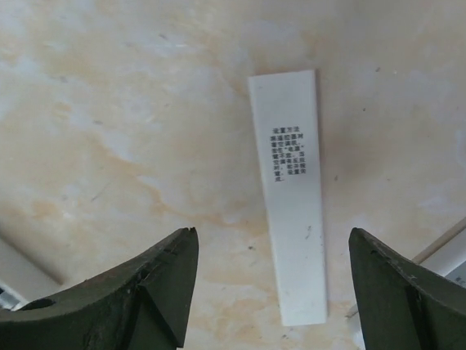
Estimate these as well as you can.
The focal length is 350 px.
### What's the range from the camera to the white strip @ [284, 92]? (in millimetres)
154 mm.

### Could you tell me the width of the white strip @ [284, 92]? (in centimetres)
2.8 cm.

